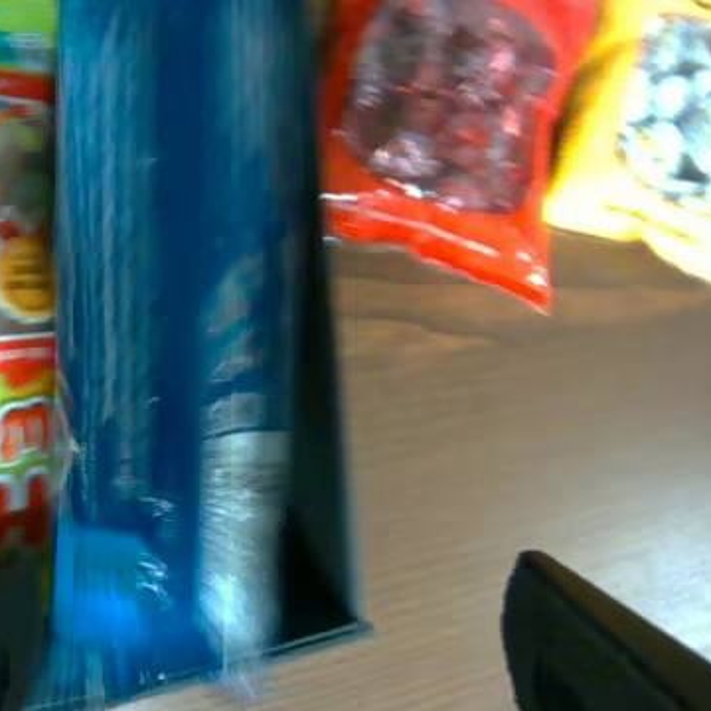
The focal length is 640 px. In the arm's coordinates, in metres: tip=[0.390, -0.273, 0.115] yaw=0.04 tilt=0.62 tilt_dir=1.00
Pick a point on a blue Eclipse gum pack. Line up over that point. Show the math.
Blue Eclipse gum pack: pixel (186, 137)
Spot straight below the gripper: (152, 496)
Gap right in the image ≈ 0.007 m
Gap up in the image ≈ 0.094 m
Image right, in the arm's axes = (cos(yaw), sin(yaw)) = (cos(0.04), sin(0.04)) = (0.999, 0.040)
Image up, in the arm's axes = (-sin(yaw), cos(yaw)) = (-0.040, 0.999)
Move = gap right × image right + gap up × image up = 0.007 × (0.999, 0.040) + 0.094 × (-0.040, 0.999) = (0.003, 0.094) m
Target = tip + move = (0.390, -0.273) + (0.003, 0.094) = (0.393, -0.179) m
Length of the move = √(0.003² + 0.094²) = 0.094 m
Already lined up (within 0.02 m)? 0.094 ≥ 0.02, so no
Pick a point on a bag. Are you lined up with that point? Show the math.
Bag: pixel (654, 166)
Spot straight below the gripper: (152, 496)
Gap right in the image ≈ 0.206 m
Gap up in the image ≈ 0.119 m
Image right, in the arm's axes = (cos(yaw), sin(yaw)) = (cos(0.04), sin(0.04)) = (0.999, 0.040)
Image up, in the arm's axes = (-sin(yaw), cos(yaw)) = (-0.040, 0.999)
Move = gap right × image right + gap up × image up = 0.206 × (0.999, 0.040) + 0.119 × (-0.040, 0.999) = (0.201, 0.127) m
Target = tip + move = (0.390, -0.273) + (0.201, 0.127) = (0.591, -0.146) m
Length of the move = √(0.201² + 0.127²) = 0.238 m
Lined up (within 0.02 m)? 0.238 ≥ 0.02, so no
